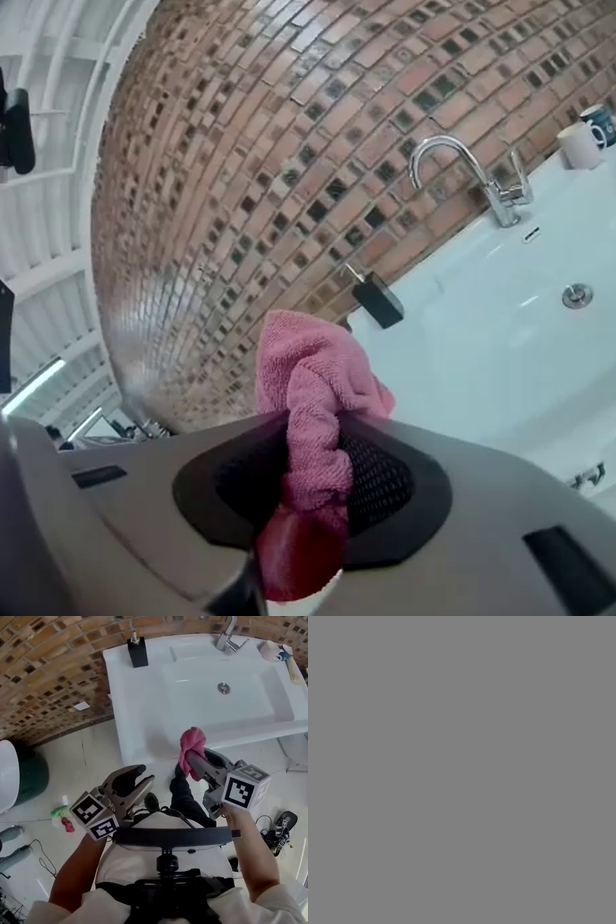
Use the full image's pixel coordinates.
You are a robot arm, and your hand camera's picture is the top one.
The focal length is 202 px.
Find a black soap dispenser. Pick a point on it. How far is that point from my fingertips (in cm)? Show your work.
Where the fingertips would meet: at (301, 402), depth ≈ 10.7 cm
Black soap dispenser: at (378, 299), depth ≈ 49.3 cm
Forward = object depth - fingertip depth = 49.3 - 10.7 = 38.6 cm
Right of the fingertips ≈ 16.6 cm
Down from the fingertips ≈ -7.1 cm
Distance = sqrt(forward^2 + right^2 + down^2) = sqrt(38.6^2 + 16.6^2 + (-7.1)^2) = 42.6 cm
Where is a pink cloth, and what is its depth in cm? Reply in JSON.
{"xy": [315, 394], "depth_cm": 9.8}
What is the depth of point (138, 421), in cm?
228.2
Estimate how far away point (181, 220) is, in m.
0.714
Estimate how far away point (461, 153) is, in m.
0.317
